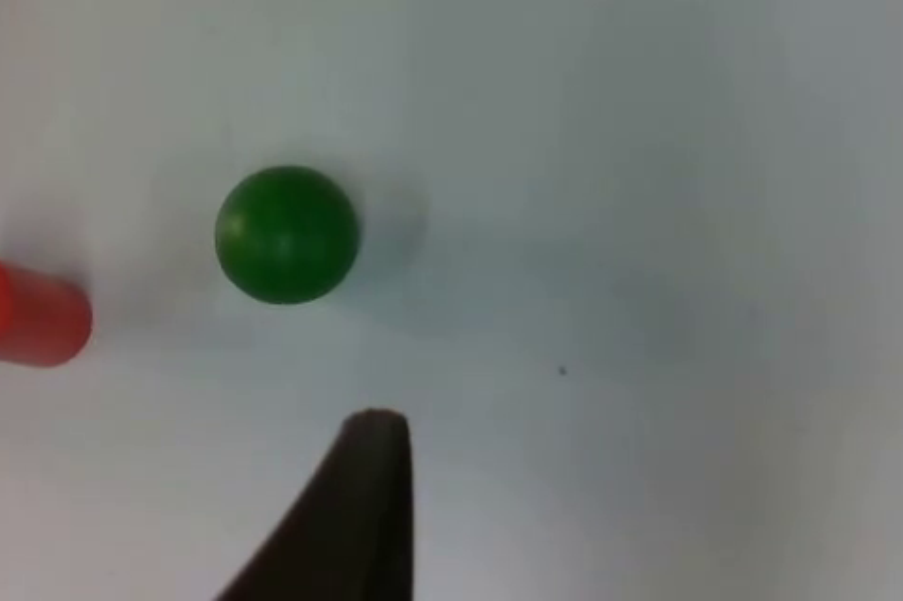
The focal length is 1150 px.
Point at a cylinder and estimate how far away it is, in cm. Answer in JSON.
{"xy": [0, 307], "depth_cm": 31.9}
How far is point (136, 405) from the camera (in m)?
0.37
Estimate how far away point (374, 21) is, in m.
0.40
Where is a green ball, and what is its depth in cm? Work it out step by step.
Location: (288, 235)
Edges: (216, 242), (359, 228)
Size in the image = √((359 − 216)² + (242 − 228)²) = 144 px
True size ≈ 4.4 cm
Distance = focal length × true size / size in the image = 1150 × 4.4 / 144 = 35.1 cm
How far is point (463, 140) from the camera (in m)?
0.39
